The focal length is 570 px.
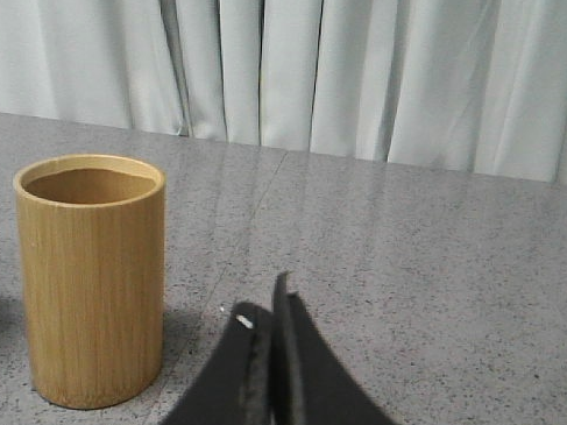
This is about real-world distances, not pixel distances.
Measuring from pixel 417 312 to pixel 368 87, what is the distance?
1.285 ft

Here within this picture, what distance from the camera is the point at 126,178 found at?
355mm

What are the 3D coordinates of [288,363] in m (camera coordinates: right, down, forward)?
(0.001, 0.023, 0.088)

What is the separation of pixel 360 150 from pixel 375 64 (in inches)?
4.73

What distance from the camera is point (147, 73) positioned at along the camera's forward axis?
807 millimetres

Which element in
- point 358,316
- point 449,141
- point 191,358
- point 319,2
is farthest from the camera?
point 449,141

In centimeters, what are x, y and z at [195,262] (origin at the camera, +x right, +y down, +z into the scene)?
(-7.8, 4.4, 50.2)

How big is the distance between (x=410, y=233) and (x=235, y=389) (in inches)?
20.80

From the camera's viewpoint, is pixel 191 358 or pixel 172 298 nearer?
pixel 191 358

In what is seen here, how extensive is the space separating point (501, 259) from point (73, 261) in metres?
0.41

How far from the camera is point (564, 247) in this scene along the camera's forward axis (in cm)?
59.0

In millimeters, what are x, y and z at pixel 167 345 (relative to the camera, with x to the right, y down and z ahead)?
(-80, 91, 396)

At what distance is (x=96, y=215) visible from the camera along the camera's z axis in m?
0.29

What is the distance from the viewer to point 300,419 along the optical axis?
0.244 ft

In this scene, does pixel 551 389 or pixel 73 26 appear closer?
pixel 551 389

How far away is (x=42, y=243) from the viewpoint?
0.970 feet

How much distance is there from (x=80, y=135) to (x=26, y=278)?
514 millimetres

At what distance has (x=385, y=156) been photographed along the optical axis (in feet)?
2.63

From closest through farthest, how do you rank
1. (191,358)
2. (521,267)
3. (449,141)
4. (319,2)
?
(191,358) → (521,267) → (319,2) → (449,141)

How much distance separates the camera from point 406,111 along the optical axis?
763 mm

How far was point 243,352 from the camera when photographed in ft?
0.30

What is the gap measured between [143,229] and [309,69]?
502 millimetres

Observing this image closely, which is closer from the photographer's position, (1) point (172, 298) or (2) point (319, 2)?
(1) point (172, 298)
